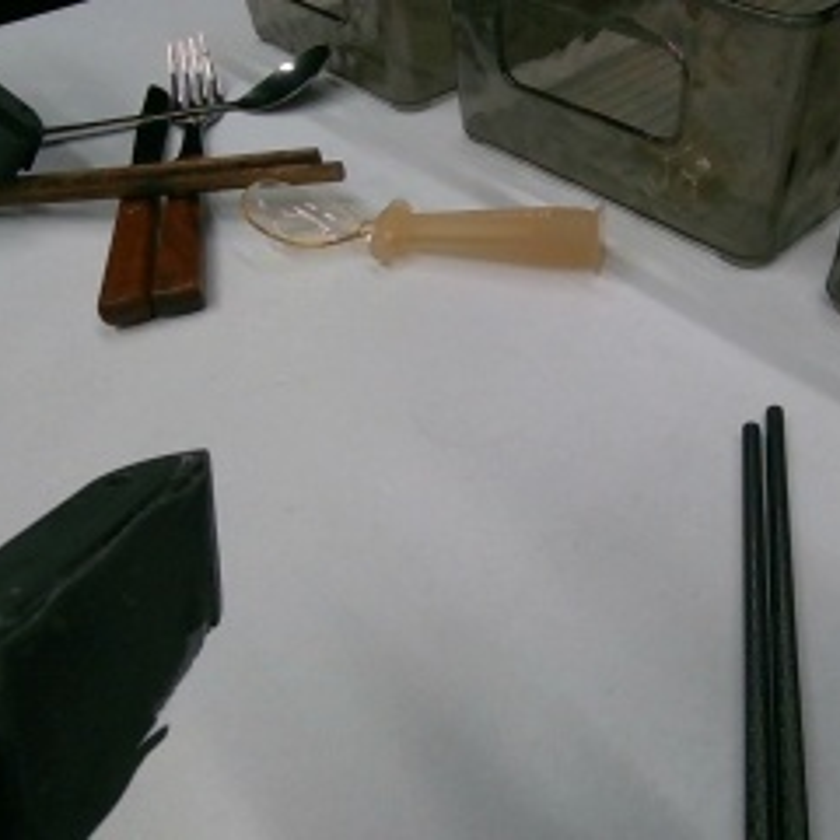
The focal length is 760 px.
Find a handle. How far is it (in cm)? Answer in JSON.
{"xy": [547, 236], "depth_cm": 24.6}
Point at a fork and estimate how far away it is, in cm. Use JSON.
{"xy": [176, 292], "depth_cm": 24.6}
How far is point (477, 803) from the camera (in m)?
0.14
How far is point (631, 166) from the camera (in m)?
0.26
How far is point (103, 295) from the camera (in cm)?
24.6
